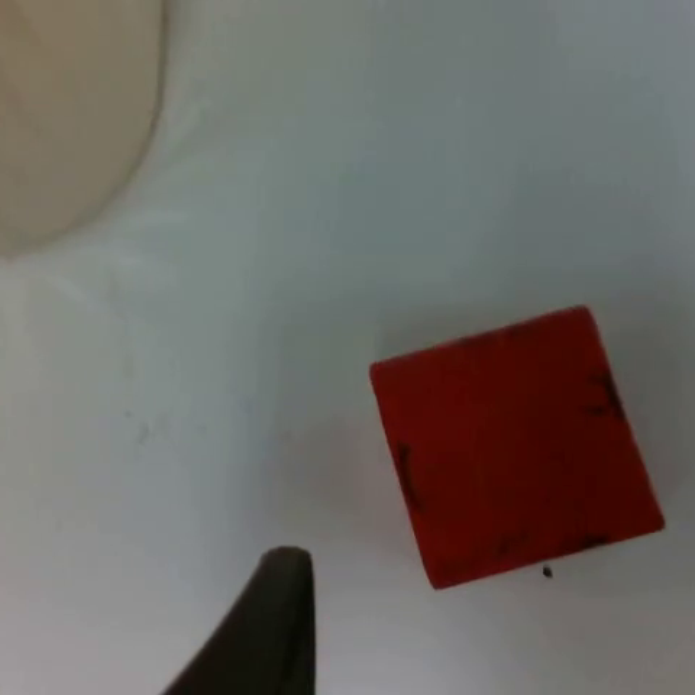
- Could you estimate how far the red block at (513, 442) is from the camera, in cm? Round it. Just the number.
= 18
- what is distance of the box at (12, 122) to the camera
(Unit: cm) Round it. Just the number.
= 19
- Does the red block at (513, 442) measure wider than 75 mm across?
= No.
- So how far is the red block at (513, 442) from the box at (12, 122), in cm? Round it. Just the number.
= 13
